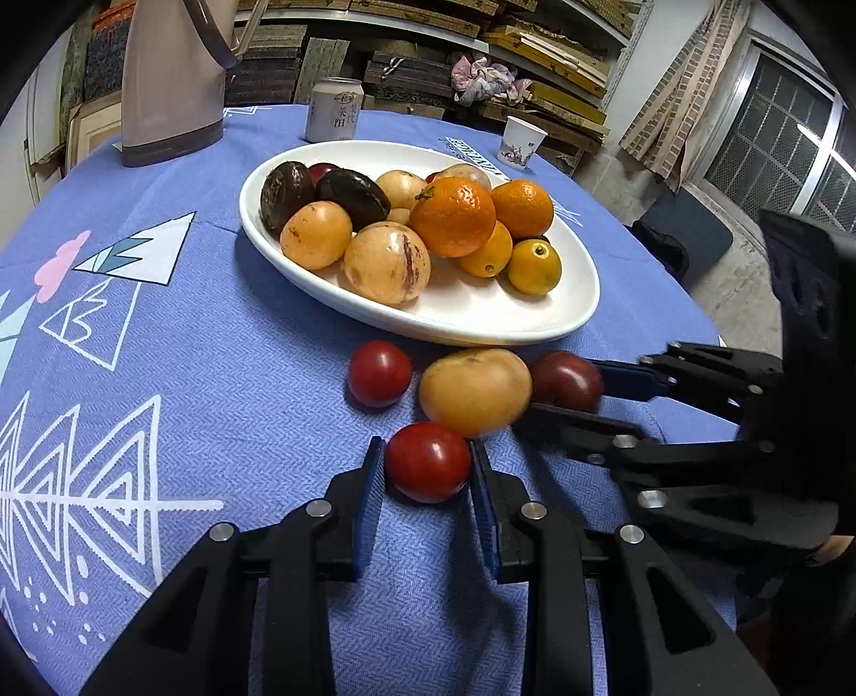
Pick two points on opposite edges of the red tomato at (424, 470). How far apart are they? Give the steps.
Real span ≈ 2.8 cm
Edges: (416, 501), (438, 424)
Span in pixels = √((438 - 416)² + (501 - 424)²) = 80 px
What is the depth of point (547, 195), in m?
0.195
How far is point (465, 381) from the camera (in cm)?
12.2
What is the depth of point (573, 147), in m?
1.339
